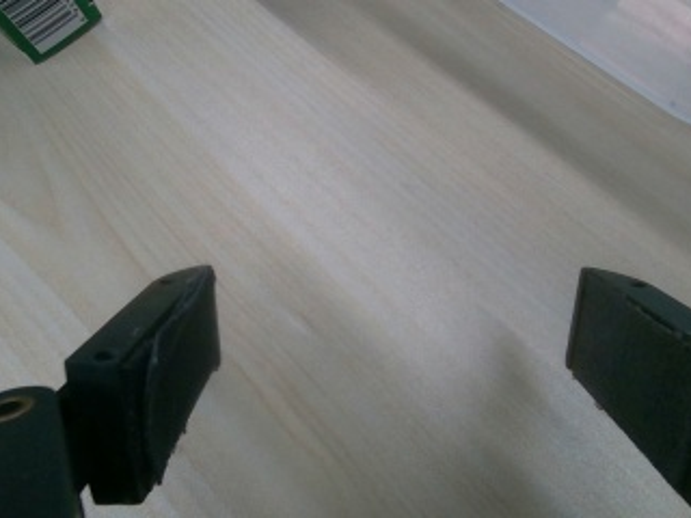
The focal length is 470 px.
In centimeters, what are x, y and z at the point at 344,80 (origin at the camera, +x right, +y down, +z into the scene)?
(0.0, -5.6, 14.8)

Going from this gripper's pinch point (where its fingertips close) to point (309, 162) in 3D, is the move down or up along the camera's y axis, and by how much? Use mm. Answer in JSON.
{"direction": "up", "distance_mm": 34}

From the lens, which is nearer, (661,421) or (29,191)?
(661,421)

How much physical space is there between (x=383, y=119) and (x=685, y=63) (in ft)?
0.328

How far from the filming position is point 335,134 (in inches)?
5.50

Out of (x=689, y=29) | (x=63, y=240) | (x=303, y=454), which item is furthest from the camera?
(x=689, y=29)

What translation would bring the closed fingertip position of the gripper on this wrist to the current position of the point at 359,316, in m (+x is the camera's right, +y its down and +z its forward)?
(-0.006, 0.008, 0.007)

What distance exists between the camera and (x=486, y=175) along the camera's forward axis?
13.3 cm

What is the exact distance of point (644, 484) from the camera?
0.103 m

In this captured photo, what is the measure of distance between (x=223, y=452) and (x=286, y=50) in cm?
12.1

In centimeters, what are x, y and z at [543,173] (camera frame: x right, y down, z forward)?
(5.6, -2.4, 13.3)

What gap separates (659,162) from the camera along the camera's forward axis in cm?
13.5

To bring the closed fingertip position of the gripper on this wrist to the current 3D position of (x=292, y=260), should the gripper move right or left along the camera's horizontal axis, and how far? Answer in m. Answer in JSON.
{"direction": "left", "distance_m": 0.024}

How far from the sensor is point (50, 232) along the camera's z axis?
0.130 metres

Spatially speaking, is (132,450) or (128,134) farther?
(128,134)

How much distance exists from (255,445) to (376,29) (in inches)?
5.22

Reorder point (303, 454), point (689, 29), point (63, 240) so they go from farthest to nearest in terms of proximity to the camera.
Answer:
1. point (689, 29)
2. point (63, 240)
3. point (303, 454)

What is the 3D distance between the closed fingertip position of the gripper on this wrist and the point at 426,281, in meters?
0.015

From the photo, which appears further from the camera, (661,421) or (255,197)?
(255,197)

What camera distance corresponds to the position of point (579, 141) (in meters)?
0.138

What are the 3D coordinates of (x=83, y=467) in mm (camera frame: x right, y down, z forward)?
(-35, 28, 63)

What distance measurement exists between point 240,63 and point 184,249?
0.066m

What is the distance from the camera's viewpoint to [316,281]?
0.123m

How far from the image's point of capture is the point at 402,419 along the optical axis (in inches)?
4.29

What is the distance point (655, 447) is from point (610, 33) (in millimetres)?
138

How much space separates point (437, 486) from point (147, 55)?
0.154 metres

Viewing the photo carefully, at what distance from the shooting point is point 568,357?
113mm
